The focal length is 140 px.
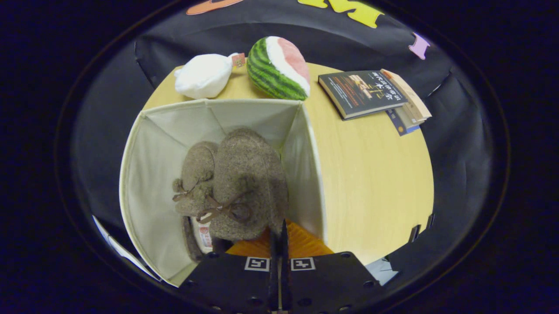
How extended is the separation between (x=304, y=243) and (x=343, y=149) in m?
0.276

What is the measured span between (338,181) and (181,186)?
302 millimetres

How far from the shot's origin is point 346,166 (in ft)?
0.970

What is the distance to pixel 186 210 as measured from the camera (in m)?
0.156

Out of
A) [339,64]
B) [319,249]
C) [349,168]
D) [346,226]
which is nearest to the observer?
[319,249]

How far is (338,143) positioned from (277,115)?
21.2 cm

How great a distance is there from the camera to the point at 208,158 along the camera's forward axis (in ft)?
0.624

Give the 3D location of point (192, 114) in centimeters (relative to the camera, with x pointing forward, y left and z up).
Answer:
(13.6, 11.0, 6.3)

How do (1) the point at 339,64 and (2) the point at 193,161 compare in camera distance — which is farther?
(1) the point at 339,64

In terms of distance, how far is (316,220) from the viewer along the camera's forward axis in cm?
10.5

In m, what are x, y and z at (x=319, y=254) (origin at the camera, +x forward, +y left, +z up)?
(0.070, -0.023, -0.072)

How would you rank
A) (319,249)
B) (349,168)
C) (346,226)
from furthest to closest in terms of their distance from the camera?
(349,168) > (346,226) > (319,249)

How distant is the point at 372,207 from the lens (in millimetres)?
269

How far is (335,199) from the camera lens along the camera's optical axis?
0.864 ft

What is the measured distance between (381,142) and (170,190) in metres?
0.535

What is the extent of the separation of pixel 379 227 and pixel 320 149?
0.282 m

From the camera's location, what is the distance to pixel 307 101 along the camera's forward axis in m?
0.347

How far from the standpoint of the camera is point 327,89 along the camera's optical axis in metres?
0.338

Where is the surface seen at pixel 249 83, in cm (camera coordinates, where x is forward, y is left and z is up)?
(33.7, 9.8, 24.9)

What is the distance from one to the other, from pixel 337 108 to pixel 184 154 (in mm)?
401

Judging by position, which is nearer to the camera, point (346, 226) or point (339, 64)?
point (346, 226)

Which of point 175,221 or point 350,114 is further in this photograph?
point 350,114

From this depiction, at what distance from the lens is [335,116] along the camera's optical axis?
34.7 cm
